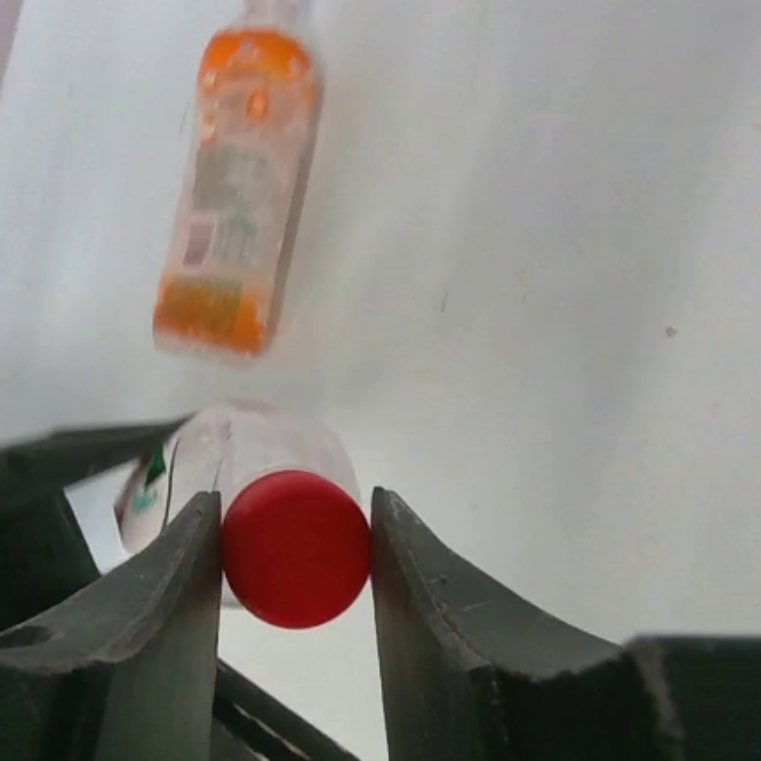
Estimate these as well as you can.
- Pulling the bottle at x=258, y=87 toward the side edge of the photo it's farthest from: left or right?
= right
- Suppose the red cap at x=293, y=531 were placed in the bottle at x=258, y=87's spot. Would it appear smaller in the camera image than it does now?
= yes
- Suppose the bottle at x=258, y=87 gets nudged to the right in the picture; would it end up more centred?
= yes
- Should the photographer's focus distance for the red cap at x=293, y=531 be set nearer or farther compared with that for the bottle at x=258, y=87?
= nearer
